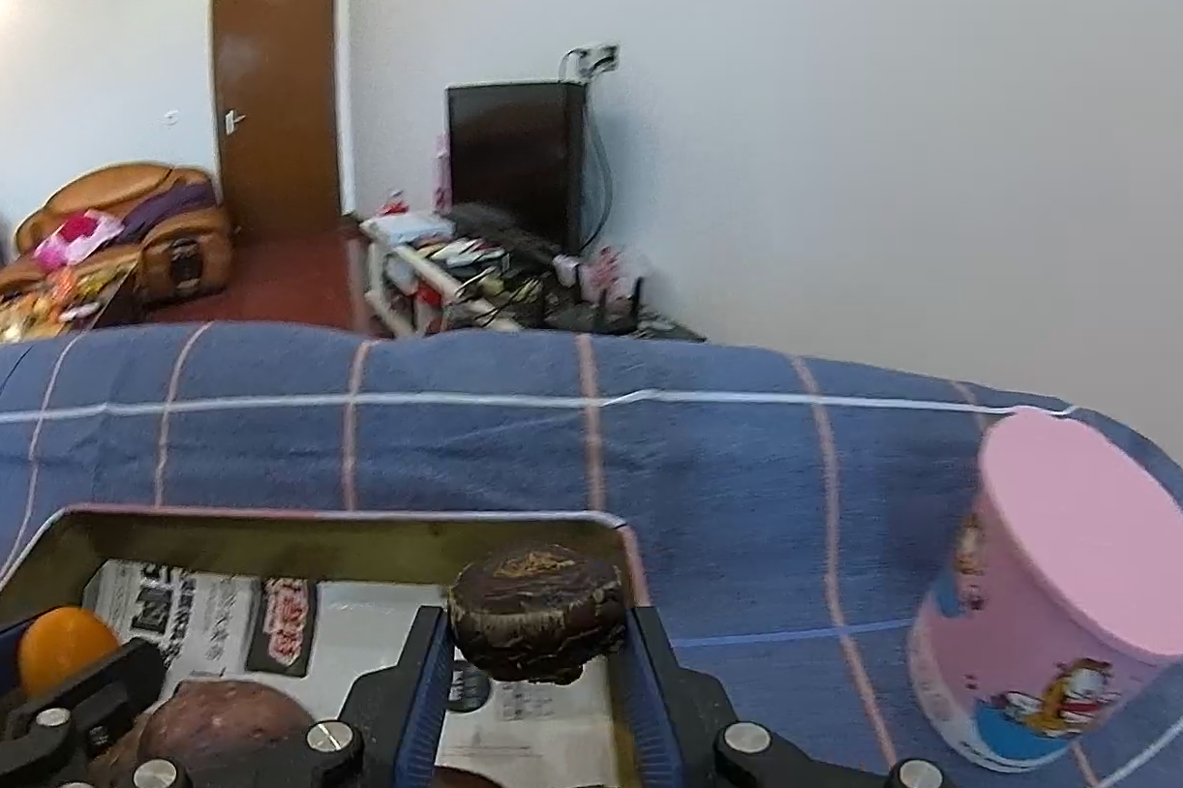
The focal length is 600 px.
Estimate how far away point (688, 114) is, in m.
1.089
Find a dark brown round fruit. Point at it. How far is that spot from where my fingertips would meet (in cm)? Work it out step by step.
Where the fingertips would meet: at (536, 633), depth ≈ 12.9 cm
Dark brown round fruit: at (537, 612), depth ≈ 10.8 cm
Forward = object depth − fingertip depth = 10.8 − 12.9 = -2.1 cm
Right of the fingertips ≈ 0.0 cm
Down from the fingertips ≈ -1.0 cm
Distance = √(forward² + right² + down²) = √((-2.1)² + 0.0² + (-1.0)²) = 2.3 cm
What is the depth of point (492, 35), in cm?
167.1
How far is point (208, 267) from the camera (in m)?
2.712
